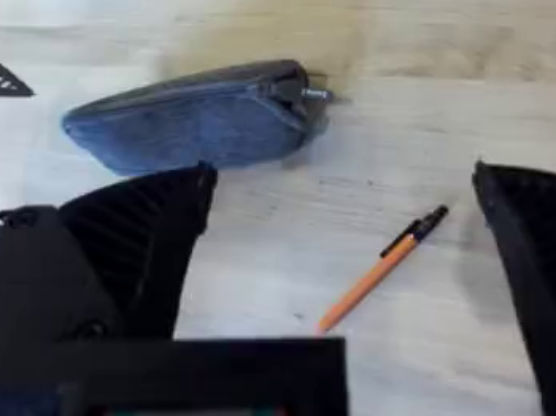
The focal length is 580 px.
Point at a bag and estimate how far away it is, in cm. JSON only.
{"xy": [196, 119], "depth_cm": 48.9}
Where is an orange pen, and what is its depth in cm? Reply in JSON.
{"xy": [380, 267], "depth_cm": 46.4}
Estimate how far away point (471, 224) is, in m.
0.451
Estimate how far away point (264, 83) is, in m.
0.467
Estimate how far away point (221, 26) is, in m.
0.587
